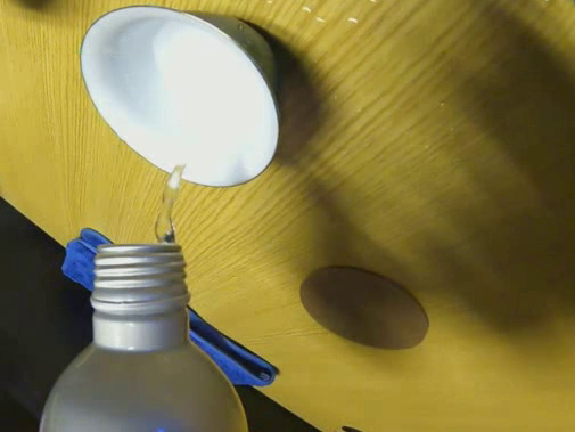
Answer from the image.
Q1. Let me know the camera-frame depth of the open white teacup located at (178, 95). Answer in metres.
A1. About 0.130m from the camera.

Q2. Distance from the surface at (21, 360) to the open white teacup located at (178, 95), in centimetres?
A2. They're about 48.7cm apart.

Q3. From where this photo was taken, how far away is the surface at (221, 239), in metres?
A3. 0.268m or so.

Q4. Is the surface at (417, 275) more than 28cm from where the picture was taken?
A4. No

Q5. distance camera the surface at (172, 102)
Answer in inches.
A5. The surface at (172, 102) sits about 5.2in away.

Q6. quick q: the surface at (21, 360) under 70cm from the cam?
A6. Yes

